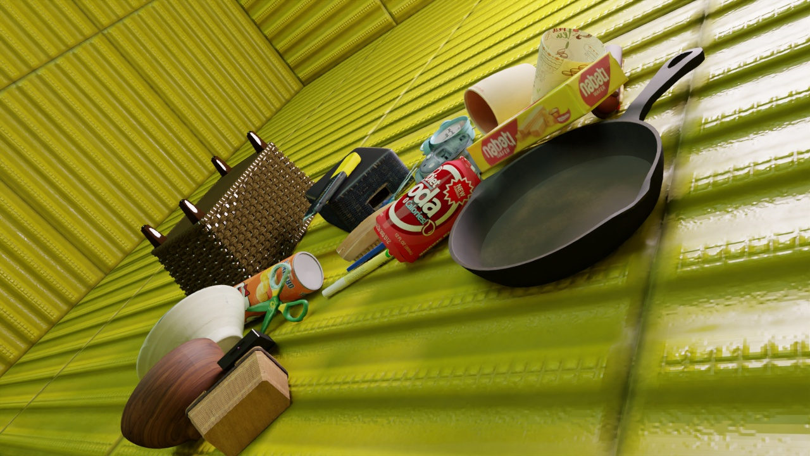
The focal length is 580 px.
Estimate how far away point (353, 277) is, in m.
0.794
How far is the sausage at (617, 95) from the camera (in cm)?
75.2
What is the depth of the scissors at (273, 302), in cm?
84.3
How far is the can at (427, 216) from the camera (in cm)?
73.0
